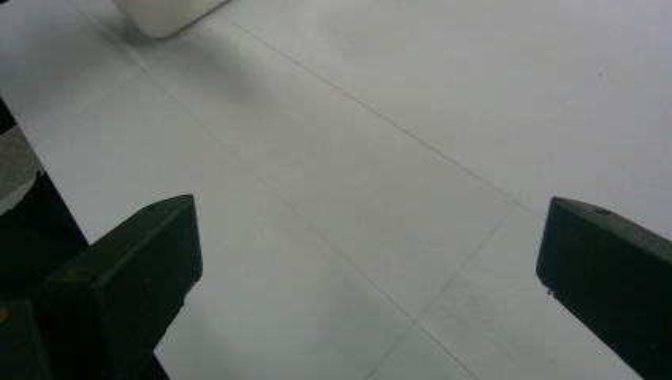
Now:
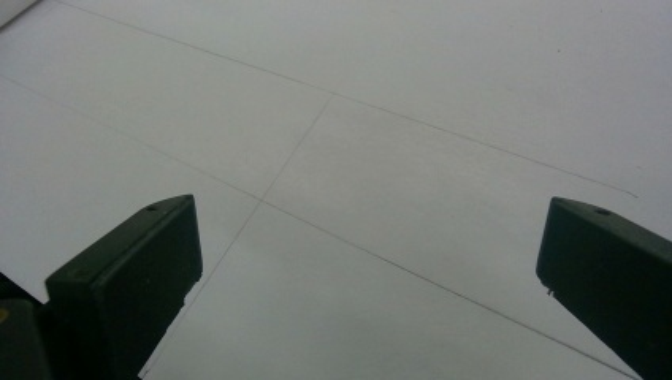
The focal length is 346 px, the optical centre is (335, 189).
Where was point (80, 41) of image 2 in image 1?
[238, 66]
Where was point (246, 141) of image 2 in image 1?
[404, 236]
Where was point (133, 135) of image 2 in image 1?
[279, 191]
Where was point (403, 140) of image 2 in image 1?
hidden
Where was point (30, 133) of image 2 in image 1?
[179, 160]
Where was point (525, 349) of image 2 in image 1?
out of view
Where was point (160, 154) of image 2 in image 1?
[306, 223]
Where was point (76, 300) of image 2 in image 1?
on the gripper
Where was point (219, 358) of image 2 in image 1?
out of view
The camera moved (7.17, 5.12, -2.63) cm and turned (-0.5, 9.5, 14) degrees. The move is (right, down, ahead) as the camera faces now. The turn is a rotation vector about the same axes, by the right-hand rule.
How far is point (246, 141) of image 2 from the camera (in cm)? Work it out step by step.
In image 1: (404, 236)
Lens distortion: small
With the camera's turn undone = (404, 236) rotated by (0.5, -9.5, -14) degrees = (355, 221)
Shift in x = 355 - 246 = 109 px
Pixels from centre = 355 - 335 = 20 px
Depth = (focal length * move right - pixels from centre * move ahead) / shift = (346 * 7.17 - 20 * (-2.63)) / 109 = (2480.82 - (-52.6)) / 109 = 2533.42 / 109 = 23.2 cm
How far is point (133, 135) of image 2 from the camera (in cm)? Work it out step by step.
In image 1: (279, 191)
Lens distortion: small
With the camera's turn undone = (279, 191) rotated by (0.5, -9.5, -14) degrees = (220, 209)
Shift in x = 220 - 133 = 87 px
Pixels from centre = 220 - 335 = -115 px
Depth = (focal length * move right - pixels from centre * move ahead) / shift = (346 * 7.17 - (-115) * (-2.63)) / 87 = (2480.82 - 302.45) / 87 = 2178.37 / 87 = 25.0 cm
